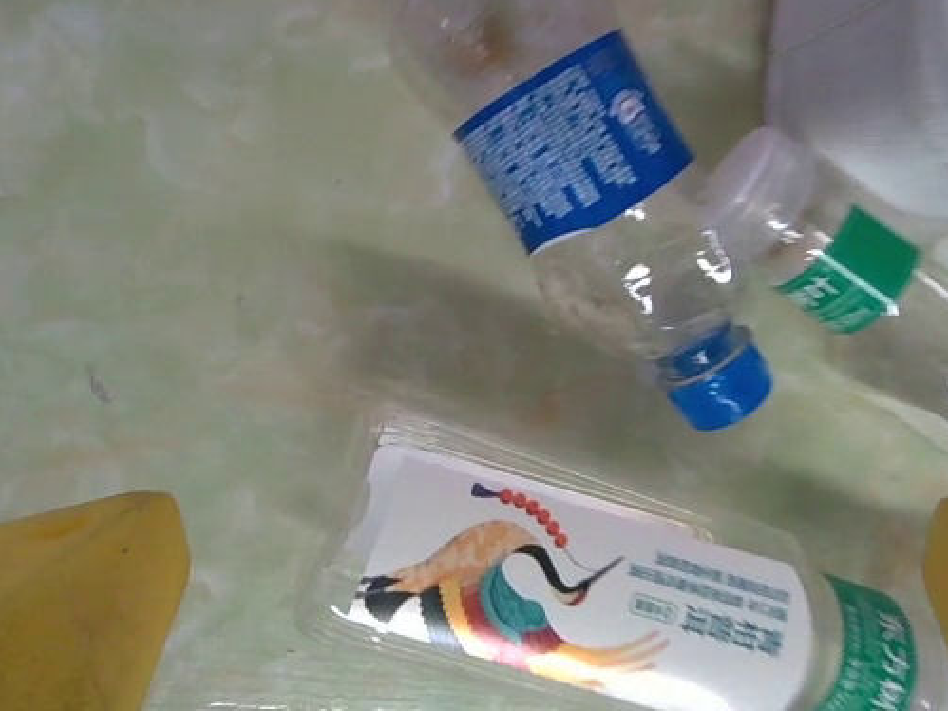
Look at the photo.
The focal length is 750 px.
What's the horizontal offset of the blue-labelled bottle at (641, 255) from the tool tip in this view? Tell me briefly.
It's 2.2 centimeters right.
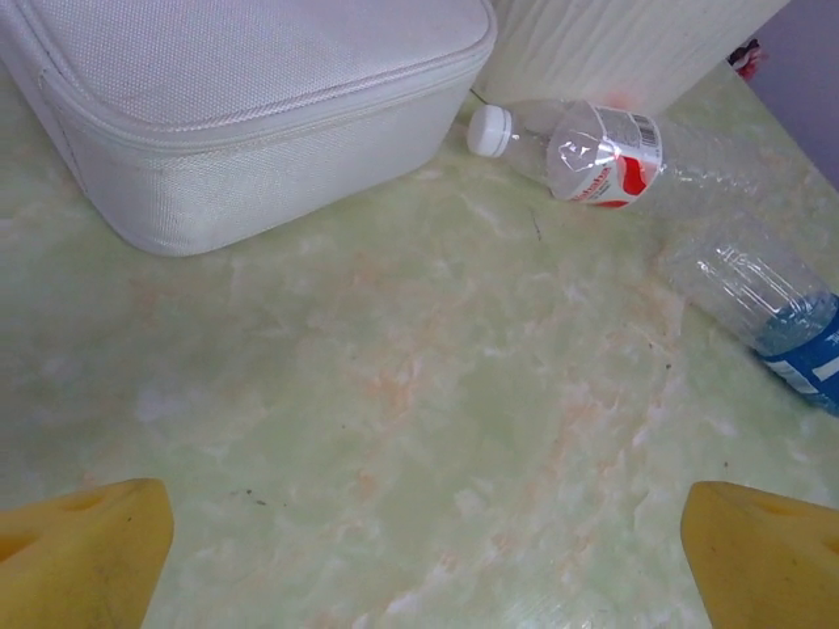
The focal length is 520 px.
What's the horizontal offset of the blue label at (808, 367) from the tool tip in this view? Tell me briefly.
It's 25.7 centimeters right.
